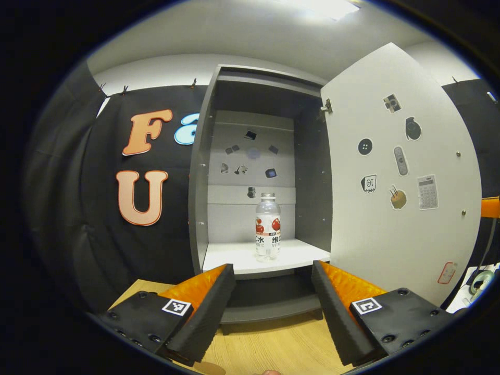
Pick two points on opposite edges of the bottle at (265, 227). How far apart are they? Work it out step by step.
True size ≈ 6.3 cm
Edge pixels: (255, 227), (281, 227)
Apparent size = 281 - 255 = 26 px
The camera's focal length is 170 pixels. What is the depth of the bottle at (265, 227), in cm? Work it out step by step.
Distance = focal length · true size / apparent size = 170 · 6.3 / 26 = 41.2 cm
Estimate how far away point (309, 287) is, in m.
0.51
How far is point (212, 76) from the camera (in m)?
0.34
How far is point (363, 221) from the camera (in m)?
0.32
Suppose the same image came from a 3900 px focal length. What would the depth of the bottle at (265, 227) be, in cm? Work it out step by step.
Distance = focal length · true size / apparent size = 3900 · 6.3 / 26 = 945.0 cm
